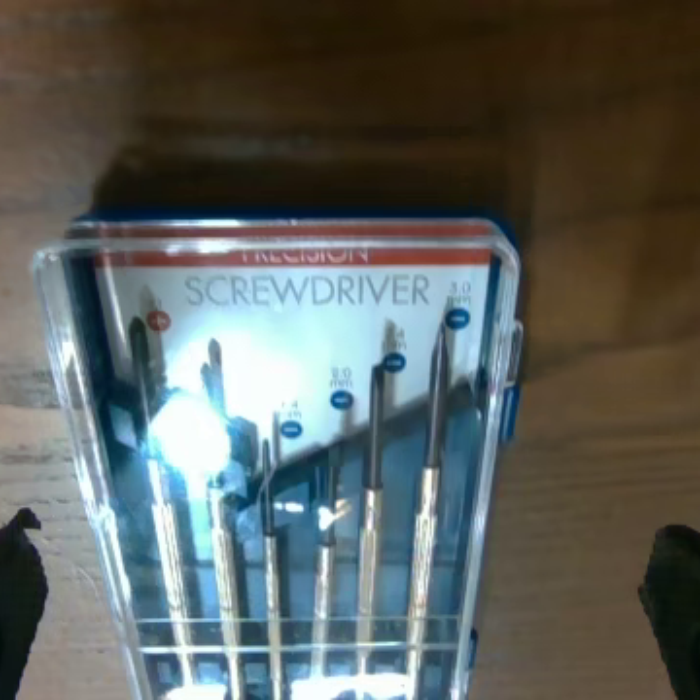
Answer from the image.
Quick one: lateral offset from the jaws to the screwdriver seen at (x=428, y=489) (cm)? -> Right: 1.7 cm.
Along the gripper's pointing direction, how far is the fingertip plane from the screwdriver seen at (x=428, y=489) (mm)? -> 26 mm.
